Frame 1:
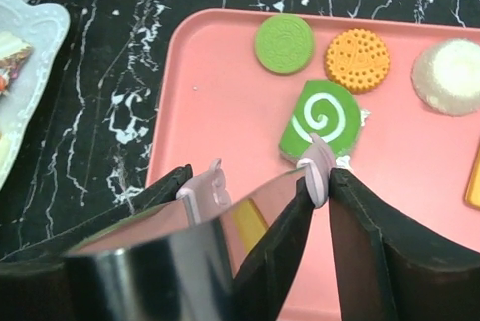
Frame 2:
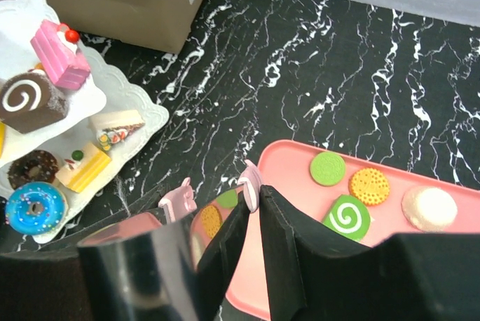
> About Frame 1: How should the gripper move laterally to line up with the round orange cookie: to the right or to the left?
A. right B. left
A.
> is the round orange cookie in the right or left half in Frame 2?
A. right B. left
A.
